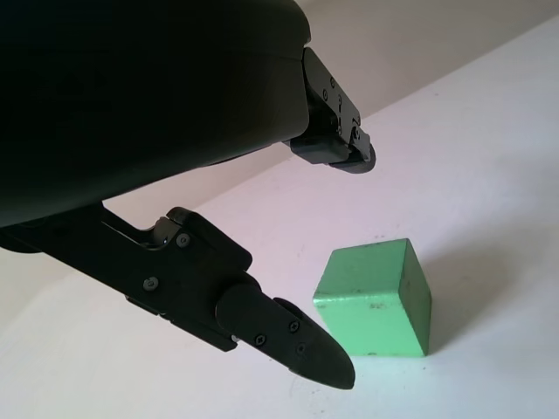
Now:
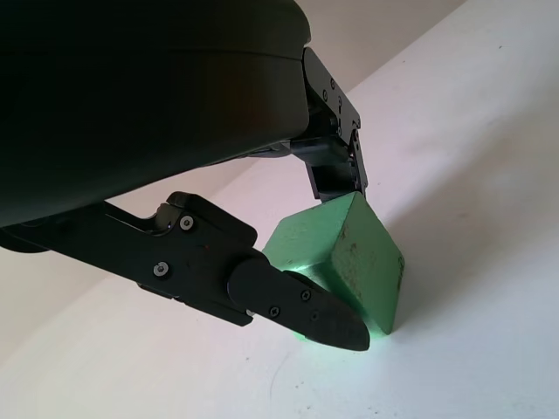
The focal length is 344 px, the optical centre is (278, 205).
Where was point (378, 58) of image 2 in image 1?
[412, 90]
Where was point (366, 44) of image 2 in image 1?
[403, 75]
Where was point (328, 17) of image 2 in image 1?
[373, 44]
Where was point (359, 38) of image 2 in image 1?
[397, 69]
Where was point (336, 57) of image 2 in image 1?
[373, 82]
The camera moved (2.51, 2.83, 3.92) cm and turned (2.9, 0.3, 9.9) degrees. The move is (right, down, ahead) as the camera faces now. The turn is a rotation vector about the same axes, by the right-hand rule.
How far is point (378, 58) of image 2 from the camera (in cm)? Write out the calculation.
Match in image 1: (412, 90)
Lens distortion: small
Without the rotation = (412, 90) rotated by (-2.9, -0.3, -9.9) degrees = (388, 89)
Disparity in y = 89 − 58 = 31 px
Pixels from centre = 89 − 205 = -116 px
Depth = (focal length × move down − pixels from centre × move ahead) / disparity = (344 × 2.83 − (-116) × 3.92) / 31 = (973.52 − (-454.72)) / 31 = 1428.24 / 31 = 46.1 cm
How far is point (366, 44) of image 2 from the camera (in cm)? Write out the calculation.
Match in image 1: (403, 75)
Lens distortion: small
Without the rotation = (403, 75) rotated by (-2.9, -0.3, -9.9) degrees = (376, 76)
Disparity in y = 76 − 44 = 32 px
Pixels from centre = 76 − 205 = -129 px
Depth = (focal length × move down − pixels from centre × move ahead) / disparity = (344 × 2.83 − (-129) × 3.92) / 32 = (973.52 − (-505.68)) / 32 = 1479.2 / 32 = 46.2 cm
